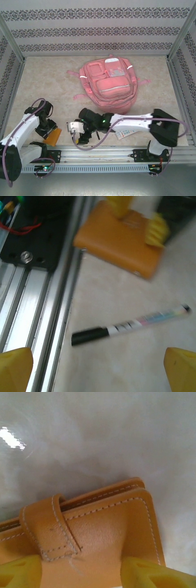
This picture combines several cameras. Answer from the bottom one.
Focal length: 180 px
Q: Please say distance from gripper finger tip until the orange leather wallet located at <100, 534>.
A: Close to 2.0 centimeters.
